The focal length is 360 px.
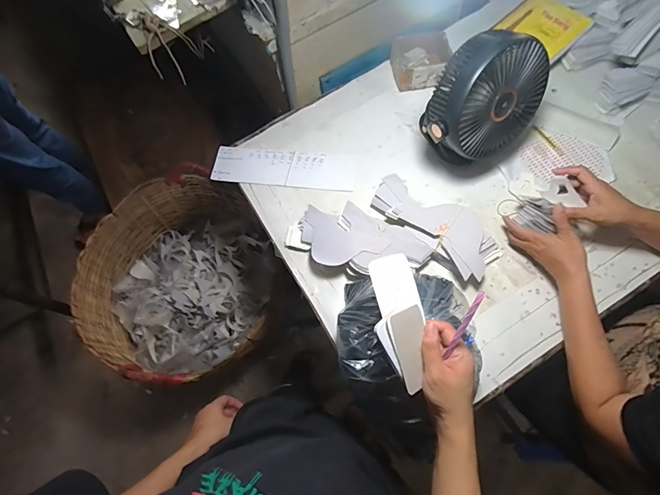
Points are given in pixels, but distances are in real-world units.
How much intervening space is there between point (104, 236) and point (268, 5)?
89.0cm

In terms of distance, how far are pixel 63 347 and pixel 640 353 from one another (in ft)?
6.282

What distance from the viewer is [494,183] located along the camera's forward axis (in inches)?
28.68

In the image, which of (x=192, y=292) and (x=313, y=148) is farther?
(x=192, y=292)

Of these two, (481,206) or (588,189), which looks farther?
(481,206)

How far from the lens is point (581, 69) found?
2.639 ft

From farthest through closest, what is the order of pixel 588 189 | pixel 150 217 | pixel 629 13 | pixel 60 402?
1. pixel 60 402
2. pixel 150 217
3. pixel 629 13
4. pixel 588 189

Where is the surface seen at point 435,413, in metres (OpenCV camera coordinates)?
(0.128, 0.201, 0.435)

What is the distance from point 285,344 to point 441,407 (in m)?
1.057

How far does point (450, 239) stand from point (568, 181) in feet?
0.701

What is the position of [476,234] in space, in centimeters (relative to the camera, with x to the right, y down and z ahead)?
(26.0, -2.3, 64.0)

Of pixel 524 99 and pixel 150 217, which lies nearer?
pixel 524 99

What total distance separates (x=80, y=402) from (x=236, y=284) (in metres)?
1.009

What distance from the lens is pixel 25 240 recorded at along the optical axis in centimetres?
148.0

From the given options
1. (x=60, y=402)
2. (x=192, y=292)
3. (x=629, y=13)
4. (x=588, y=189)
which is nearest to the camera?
(x=588, y=189)

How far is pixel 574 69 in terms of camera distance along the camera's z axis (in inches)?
31.87

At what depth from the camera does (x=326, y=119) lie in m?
0.825

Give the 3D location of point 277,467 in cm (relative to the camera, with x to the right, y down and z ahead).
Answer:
(-5.2, 22.1, 35.9)

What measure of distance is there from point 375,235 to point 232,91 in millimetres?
1478

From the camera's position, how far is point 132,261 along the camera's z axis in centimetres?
124.8

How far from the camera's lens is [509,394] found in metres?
0.717

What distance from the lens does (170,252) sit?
121.4 centimetres

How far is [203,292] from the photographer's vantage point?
1101 millimetres
